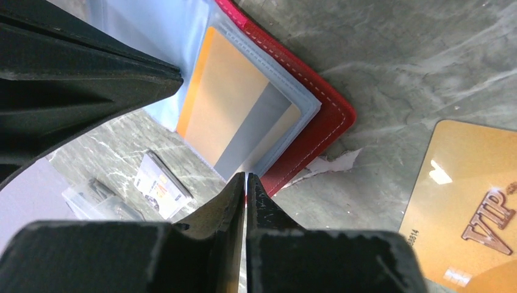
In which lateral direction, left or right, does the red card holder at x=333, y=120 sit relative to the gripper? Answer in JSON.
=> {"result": "right"}
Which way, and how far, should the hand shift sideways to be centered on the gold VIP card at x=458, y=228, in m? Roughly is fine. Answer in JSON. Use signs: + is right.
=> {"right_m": 0.09}
